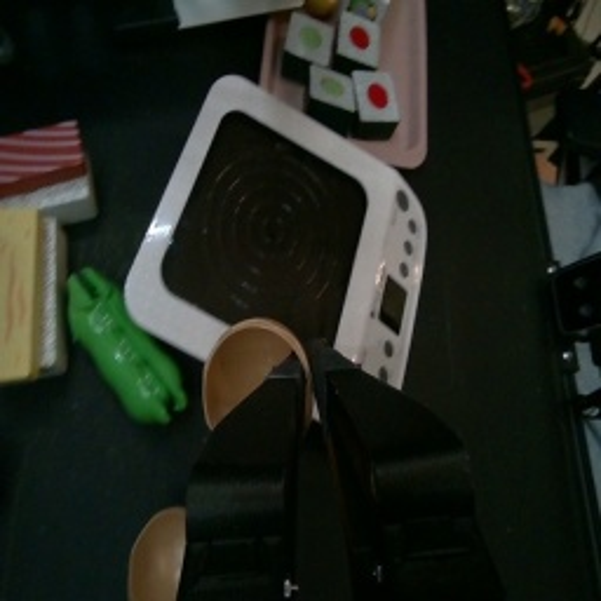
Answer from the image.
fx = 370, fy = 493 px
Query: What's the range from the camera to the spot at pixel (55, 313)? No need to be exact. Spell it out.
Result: twenty-two centimetres
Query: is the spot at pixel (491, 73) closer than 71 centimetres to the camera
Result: yes
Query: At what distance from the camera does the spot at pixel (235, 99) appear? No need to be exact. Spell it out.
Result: twenty-six centimetres
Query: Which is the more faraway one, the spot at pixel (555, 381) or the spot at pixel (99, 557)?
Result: the spot at pixel (555, 381)
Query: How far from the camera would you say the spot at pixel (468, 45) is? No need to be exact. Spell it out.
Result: thirty-seven centimetres
